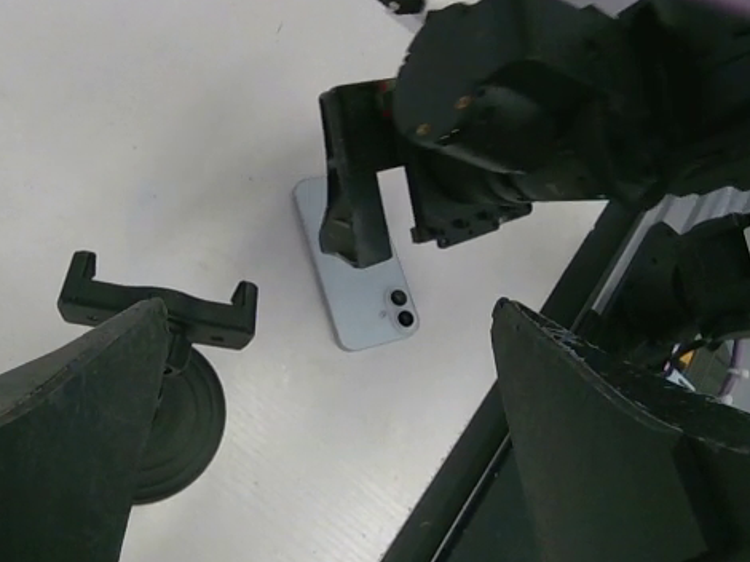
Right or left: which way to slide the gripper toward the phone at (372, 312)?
Right.

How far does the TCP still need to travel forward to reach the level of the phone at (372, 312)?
192mm.

